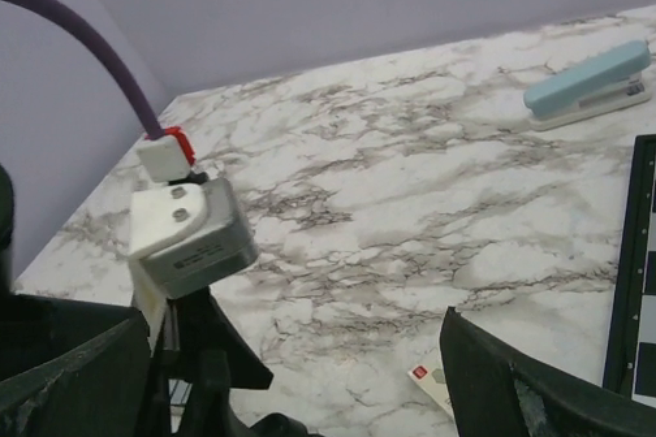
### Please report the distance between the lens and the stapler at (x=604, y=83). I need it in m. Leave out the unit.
0.452

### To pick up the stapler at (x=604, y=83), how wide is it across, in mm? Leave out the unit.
51

